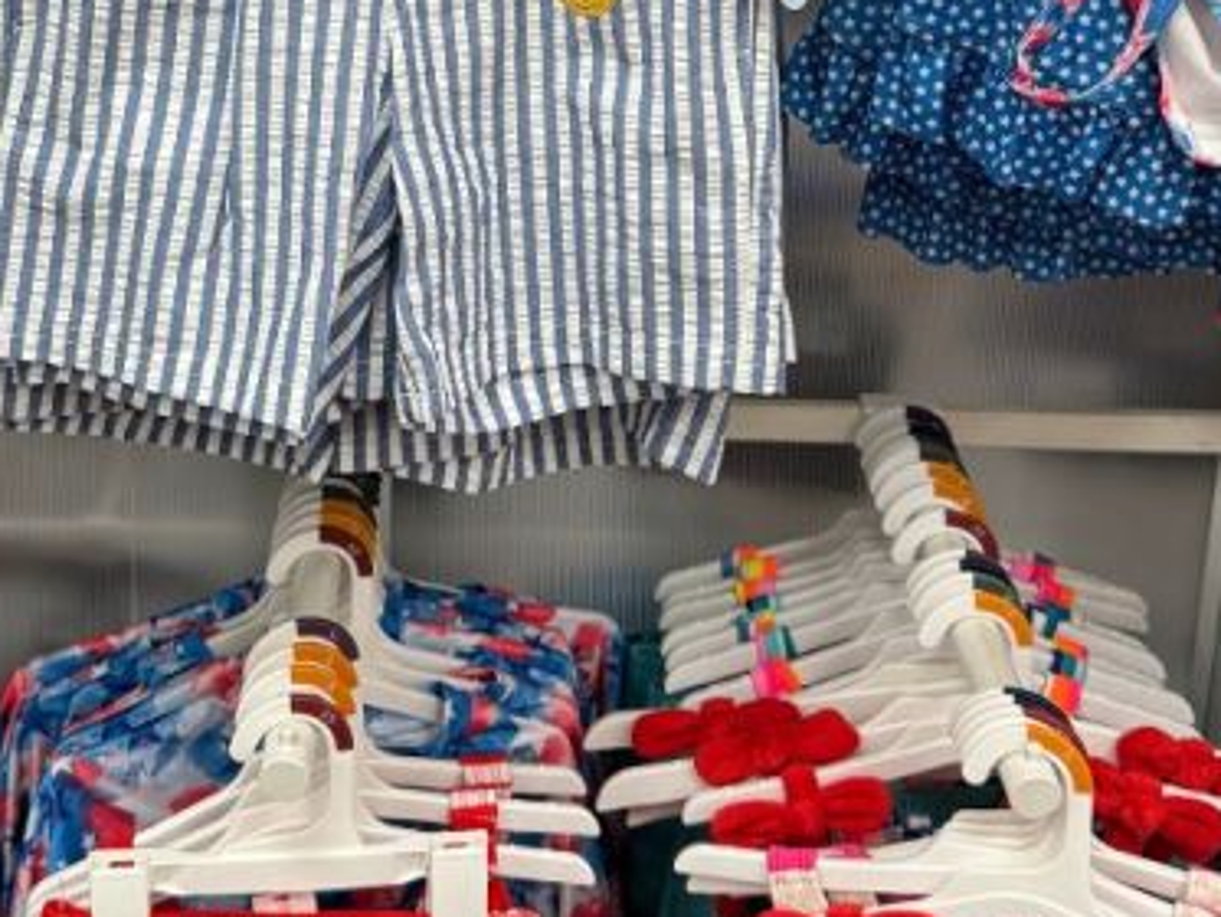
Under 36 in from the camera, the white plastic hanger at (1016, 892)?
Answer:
no
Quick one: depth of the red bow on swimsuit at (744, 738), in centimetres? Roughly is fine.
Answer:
136 cm
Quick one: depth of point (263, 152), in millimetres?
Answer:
1269 mm
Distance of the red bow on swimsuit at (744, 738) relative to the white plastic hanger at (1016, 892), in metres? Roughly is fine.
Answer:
0.14 m
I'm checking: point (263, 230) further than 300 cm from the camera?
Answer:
no
